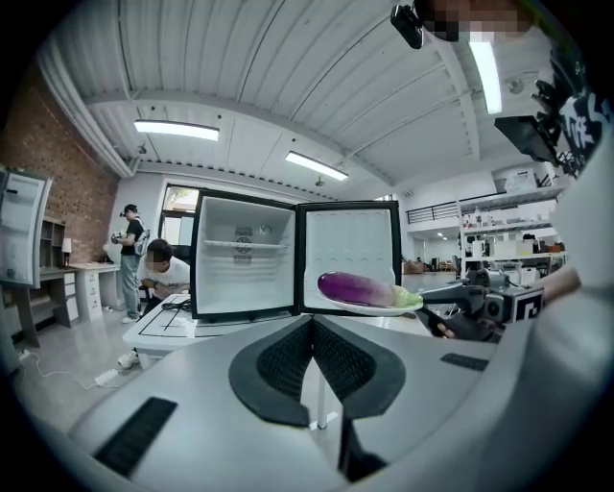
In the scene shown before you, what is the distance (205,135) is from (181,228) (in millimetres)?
1773

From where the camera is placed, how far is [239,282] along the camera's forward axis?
686 mm

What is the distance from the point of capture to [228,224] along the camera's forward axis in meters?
0.665

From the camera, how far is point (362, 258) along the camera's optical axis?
1.778 ft

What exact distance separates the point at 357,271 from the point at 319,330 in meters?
0.486

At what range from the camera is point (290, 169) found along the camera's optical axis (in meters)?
2.914

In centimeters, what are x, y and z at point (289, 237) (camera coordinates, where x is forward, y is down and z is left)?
(65.7, -3.3, 8.8)

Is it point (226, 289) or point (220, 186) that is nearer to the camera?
point (226, 289)

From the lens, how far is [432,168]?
2.277m

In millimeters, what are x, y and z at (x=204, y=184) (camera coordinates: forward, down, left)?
(2852, -1417, 2440)

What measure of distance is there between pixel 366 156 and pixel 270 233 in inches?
102.45

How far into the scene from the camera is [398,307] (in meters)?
0.181

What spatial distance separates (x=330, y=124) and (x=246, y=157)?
66.06 inches

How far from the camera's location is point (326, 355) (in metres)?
0.086

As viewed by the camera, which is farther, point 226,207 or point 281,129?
point 281,129

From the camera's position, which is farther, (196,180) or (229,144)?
(196,180)

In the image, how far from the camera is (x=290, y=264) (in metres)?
0.635
